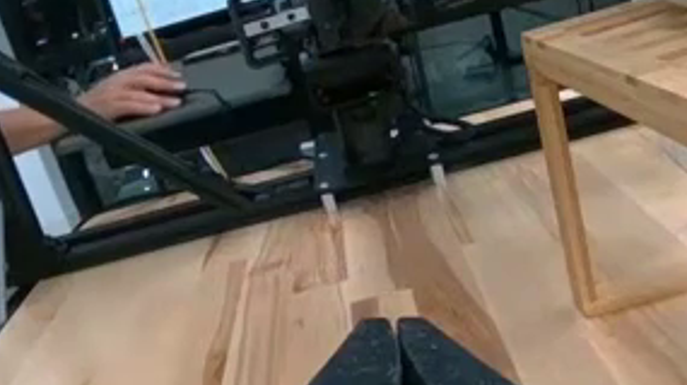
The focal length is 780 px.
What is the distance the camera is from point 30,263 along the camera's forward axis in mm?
783

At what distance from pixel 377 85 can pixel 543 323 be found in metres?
0.343

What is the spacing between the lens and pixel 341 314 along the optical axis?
546 millimetres

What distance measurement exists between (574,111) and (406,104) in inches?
6.75

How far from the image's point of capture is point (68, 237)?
841mm

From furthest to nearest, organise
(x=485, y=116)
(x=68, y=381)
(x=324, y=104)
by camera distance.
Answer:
(x=485, y=116) → (x=324, y=104) → (x=68, y=381)

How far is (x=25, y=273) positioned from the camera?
0.782m

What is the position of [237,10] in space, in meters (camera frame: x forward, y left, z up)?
(0.588, 0.080, 0.136)

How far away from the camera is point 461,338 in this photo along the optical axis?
47.6cm

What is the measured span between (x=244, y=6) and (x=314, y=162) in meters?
0.244

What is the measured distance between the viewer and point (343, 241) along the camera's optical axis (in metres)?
0.670

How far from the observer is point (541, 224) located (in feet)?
1.954

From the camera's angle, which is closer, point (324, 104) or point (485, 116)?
point (324, 104)

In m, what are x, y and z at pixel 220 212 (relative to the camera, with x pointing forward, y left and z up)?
(0.788, 0.125, -0.021)

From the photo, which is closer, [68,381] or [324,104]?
[68,381]

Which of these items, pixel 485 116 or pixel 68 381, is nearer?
pixel 68 381

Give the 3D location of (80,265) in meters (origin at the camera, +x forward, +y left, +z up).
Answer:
(0.791, 0.270, -0.076)

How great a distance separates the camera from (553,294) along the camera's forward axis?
49.4 cm

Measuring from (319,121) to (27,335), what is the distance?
373mm

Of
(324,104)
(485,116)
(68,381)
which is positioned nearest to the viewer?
(68,381)

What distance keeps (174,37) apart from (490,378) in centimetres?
342.5

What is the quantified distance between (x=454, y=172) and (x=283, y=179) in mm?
182

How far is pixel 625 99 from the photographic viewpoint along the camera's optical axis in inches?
11.59
